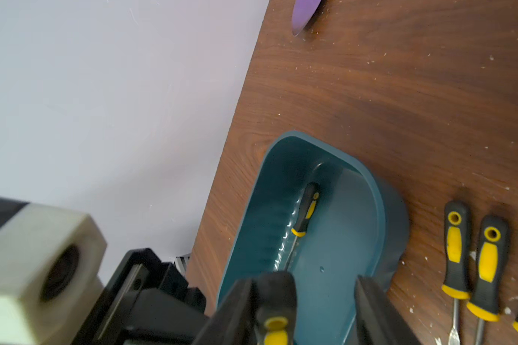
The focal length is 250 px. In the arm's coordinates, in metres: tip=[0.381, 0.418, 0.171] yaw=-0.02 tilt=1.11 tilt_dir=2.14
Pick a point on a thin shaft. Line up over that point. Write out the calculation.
Thin shaft: pixel (480, 323)
Spot straight below the gripper: (304, 296)
Gap right in the image ≈ 0.012 m
Gap up in the image ≈ -0.025 m
Image right, in the arm's axes = (cos(yaw), sin(yaw)) = (cos(-0.02), sin(-0.02)) = (1.000, -0.020)
Image up, in the arm's axes = (-sin(yaw), cos(yaw)) = (0.020, 1.000)
Move = gap right × image right + gap up × image up = 0.012 × (1.000, -0.020) + (-0.025) × (0.020, 1.000) = (0.011, -0.025) m
New position = tip + move = (0.381, 0.418) + (0.011, -0.025) = (0.392, 0.393) m
Length of the move = √(0.011² + (-0.025)²) = 0.027 m
Lined up before moving (within 0.02 m)? 0.027 ≥ 0.02, so no
